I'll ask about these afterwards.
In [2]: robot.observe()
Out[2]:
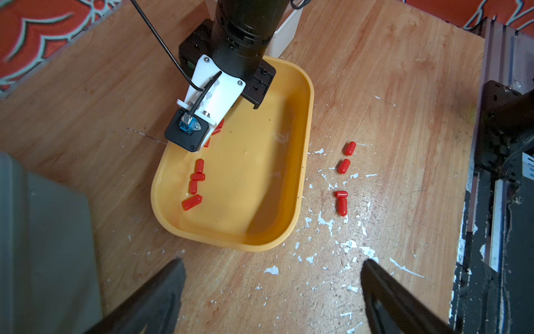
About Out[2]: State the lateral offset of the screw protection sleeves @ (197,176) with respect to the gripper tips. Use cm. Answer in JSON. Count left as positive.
{"left_cm": 10.4}

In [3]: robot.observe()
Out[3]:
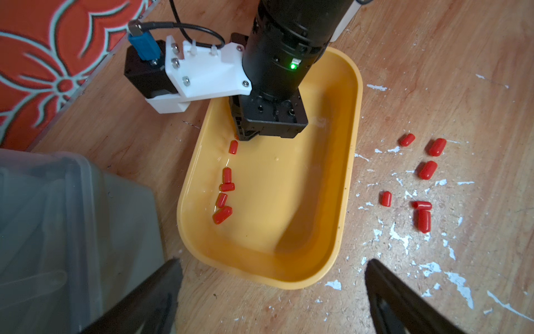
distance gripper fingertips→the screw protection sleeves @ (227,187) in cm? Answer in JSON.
{"estimate_cm": 17.0}

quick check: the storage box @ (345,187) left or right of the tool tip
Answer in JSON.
{"estimate": "right"}

